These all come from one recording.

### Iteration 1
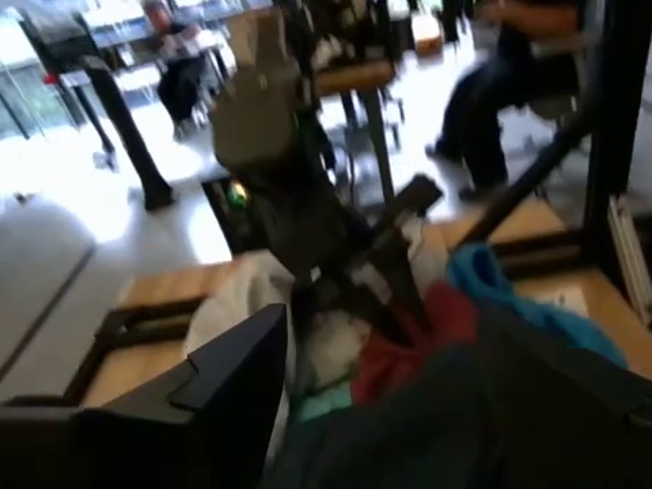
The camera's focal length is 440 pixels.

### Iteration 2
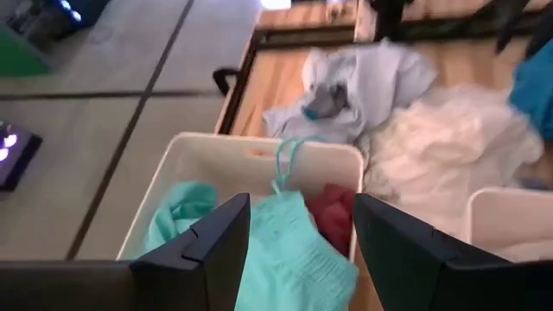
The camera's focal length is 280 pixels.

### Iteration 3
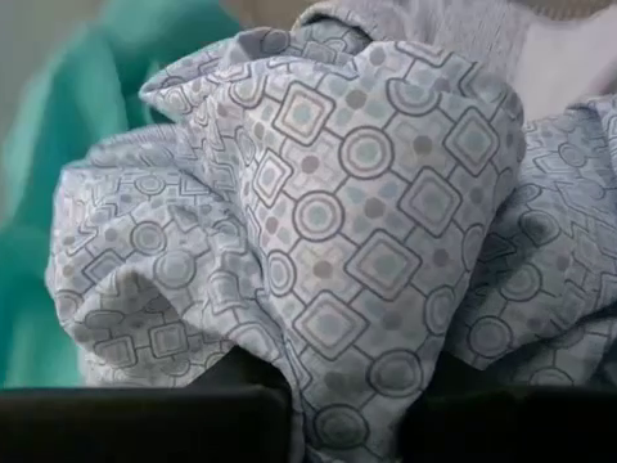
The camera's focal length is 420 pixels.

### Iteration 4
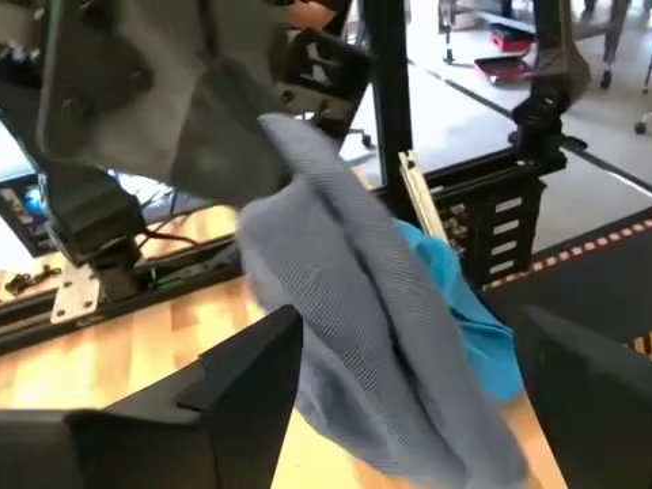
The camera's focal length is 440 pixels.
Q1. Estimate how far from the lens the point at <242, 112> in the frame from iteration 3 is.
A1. Somewhere near 7.5 cm.

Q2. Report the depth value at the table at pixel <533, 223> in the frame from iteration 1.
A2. Estimated at 65.7 cm.

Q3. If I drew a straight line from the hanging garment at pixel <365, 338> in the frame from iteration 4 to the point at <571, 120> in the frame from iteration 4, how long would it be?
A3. Close to 277.8 cm.

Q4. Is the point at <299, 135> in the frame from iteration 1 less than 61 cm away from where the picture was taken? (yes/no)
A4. yes

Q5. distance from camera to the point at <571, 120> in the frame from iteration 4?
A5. Roughly 239.4 cm from the viewpoint.

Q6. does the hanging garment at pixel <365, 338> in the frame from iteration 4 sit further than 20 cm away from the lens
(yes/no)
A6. no

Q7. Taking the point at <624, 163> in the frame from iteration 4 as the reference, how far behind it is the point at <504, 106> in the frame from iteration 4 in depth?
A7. Roughly 64.1 cm.

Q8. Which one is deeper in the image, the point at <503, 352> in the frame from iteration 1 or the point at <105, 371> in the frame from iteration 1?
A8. The more distant is the point at <105, 371> in the frame from iteration 1.

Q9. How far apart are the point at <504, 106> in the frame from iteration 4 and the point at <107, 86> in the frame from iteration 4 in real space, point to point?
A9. I'd say 287.0 cm.

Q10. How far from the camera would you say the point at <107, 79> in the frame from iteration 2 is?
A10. Approximately 230.3 cm.

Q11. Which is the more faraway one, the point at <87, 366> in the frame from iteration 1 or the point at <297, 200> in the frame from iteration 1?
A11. The point at <87, 366> in the frame from iteration 1 is further.

